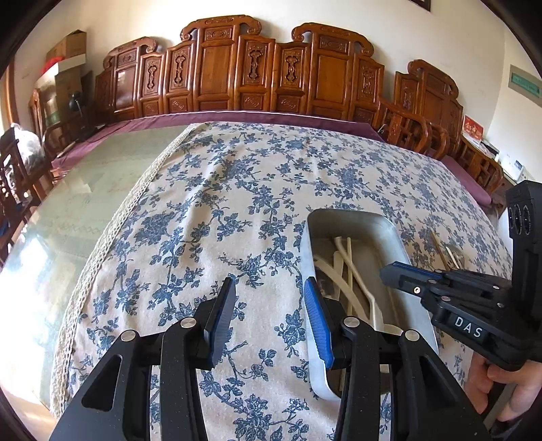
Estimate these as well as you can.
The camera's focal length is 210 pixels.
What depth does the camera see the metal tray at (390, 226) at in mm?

approx. 243 millimeters

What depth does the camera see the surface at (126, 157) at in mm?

approx. 436 millimeters

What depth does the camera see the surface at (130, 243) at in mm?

approx. 254 millimeters

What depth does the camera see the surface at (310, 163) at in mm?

approx. 437 millimeters

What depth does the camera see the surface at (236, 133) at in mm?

approx. 508 millimeters

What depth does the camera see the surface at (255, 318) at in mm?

approx. 205 millimeters

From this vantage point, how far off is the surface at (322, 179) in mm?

approx. 392 millimeters

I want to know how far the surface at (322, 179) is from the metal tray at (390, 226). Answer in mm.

approx. 185 millimeters

